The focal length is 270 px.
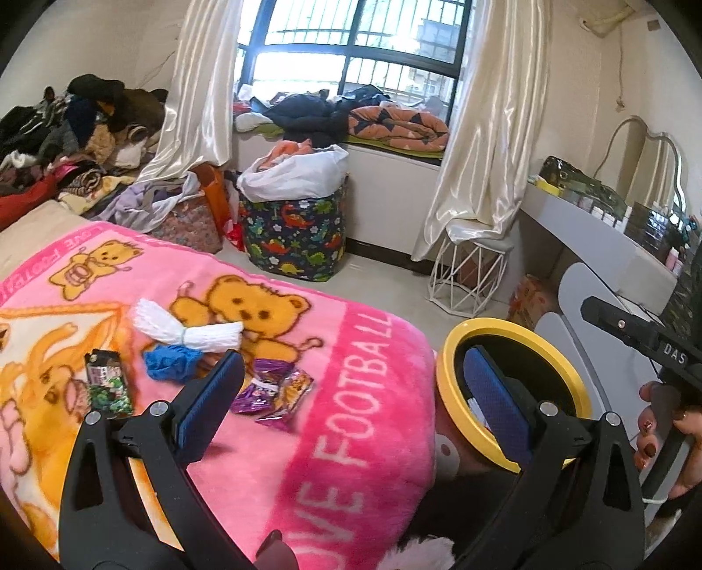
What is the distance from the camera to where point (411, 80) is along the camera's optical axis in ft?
5.526

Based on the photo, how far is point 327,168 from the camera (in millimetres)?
1084

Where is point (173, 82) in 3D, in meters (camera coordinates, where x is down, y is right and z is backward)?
(-1.305, -1.175, -1.135)

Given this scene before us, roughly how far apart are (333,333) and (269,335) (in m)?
0.084

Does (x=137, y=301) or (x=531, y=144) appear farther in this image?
(x=531, y=144)

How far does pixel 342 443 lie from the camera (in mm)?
224

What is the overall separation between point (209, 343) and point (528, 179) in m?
1.490

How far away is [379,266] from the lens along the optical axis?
1.591 m

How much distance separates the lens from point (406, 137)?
4.143 ft

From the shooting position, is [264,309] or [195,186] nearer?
[264,309]

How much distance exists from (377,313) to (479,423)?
0.751ft

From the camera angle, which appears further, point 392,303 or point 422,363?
point 392,303

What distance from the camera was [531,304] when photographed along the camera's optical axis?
1.043 metres

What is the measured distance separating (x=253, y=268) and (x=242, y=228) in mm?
211

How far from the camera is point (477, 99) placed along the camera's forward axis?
93.9 centimetres

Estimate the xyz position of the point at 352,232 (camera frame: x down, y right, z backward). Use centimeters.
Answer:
(-27.7, 1.4, -159.5)

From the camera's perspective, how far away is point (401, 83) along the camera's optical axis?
67.43 inches
